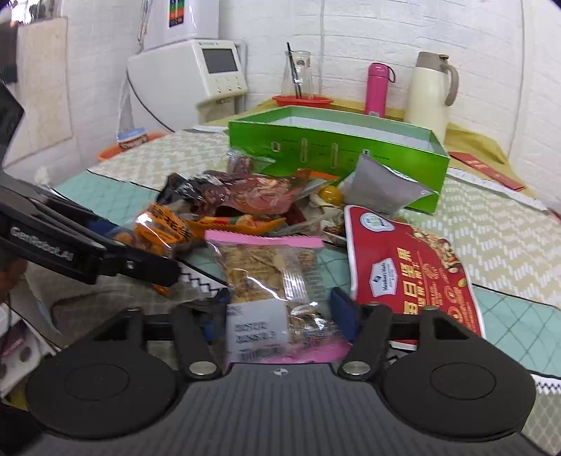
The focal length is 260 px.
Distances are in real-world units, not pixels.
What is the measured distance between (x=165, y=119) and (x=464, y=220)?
3.151 ft

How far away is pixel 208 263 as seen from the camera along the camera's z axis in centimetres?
20.4

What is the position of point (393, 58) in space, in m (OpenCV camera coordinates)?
(0.346, -0.526, 0.629)

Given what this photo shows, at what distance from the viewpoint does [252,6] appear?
0.709 m

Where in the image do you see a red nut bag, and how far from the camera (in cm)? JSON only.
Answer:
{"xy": [407, 267], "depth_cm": 15.9}

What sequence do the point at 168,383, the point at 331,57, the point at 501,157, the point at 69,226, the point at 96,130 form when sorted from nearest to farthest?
1. the point at 168,383
2. the point at 69,226
3. the point at 501,157
4. the point at 331,57
5. the point at 96,130

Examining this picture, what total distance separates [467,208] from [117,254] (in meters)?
0.384

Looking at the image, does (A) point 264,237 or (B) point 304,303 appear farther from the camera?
(A) point 264,237

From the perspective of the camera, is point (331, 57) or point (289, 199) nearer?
point (289, 199)

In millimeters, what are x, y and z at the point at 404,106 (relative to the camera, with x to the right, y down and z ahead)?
(387, -384, 695)

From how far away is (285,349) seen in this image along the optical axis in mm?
115

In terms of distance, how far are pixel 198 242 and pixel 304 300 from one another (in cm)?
12.8

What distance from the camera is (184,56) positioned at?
0.677 metres

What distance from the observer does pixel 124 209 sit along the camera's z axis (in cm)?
27.6

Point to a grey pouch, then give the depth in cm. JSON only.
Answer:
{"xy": [379, 186], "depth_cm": 22.4}

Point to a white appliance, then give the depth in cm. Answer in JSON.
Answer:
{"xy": [196, 81], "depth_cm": 71.0}

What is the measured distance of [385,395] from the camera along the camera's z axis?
45 millimetres

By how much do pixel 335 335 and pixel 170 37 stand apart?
3.304ft

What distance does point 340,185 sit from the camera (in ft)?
0.912

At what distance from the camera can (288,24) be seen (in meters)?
0.706
